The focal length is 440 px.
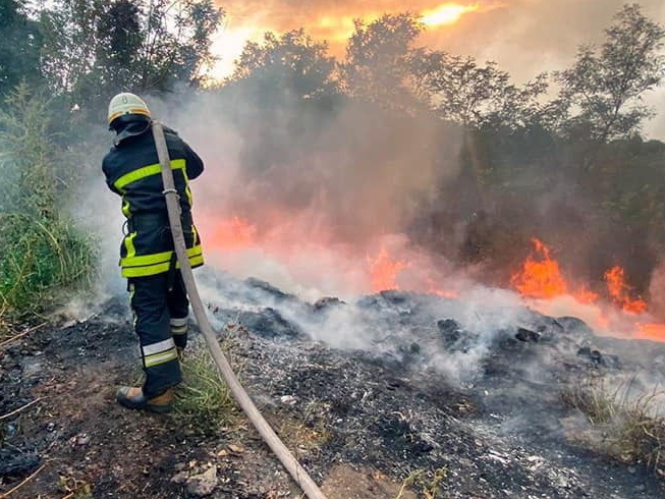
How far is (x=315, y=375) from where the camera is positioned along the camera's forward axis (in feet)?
13.7

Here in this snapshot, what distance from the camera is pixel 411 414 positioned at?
12.8 feet

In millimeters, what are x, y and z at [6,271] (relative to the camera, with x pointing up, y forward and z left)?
(-271, 5076, 4160)

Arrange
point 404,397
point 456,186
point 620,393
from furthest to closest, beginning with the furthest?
point 456,186 > point 620,393 > point 404,397

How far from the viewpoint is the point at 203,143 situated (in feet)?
34.6

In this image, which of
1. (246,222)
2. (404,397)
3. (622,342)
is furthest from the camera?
(246,222)

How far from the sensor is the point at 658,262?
37.6 feet

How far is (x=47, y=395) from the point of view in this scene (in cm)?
338

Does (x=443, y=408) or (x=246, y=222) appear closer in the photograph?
(x=443, y=408)

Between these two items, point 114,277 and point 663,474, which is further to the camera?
point 114,277

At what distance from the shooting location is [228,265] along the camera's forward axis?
872 cm

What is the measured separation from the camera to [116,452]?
2.87 m

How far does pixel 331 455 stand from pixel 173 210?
2035mm

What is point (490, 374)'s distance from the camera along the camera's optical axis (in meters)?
5.26

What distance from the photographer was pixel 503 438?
3981 mm

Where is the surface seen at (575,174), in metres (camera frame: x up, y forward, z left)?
(2.22, 12.95, -6.55)

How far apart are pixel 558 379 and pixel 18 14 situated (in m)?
11.5

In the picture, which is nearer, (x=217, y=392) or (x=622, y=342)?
(x=217, y=392)

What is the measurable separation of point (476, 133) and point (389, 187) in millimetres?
3151

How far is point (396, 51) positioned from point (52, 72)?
11364 mm

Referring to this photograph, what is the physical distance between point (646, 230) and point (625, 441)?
9.74 metres

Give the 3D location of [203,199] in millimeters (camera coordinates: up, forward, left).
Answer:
(1394, 11148, 3524)

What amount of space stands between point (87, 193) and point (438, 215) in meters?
10.2
